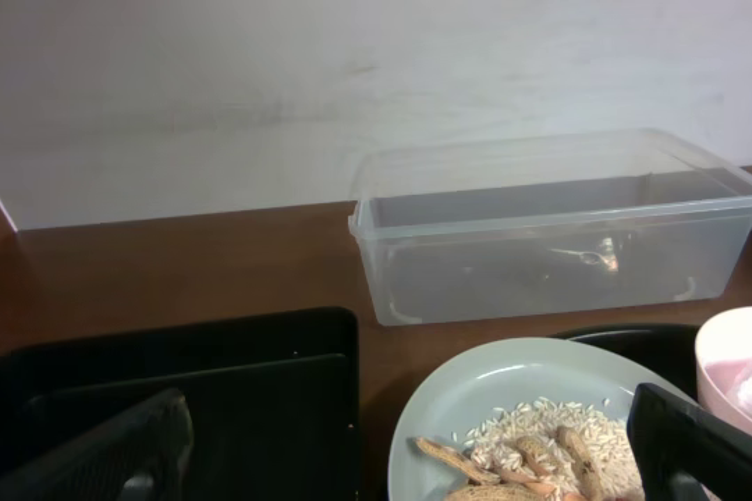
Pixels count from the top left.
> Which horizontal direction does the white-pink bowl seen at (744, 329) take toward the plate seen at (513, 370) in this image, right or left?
Left
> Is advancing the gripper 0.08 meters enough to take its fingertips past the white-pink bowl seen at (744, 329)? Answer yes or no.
No
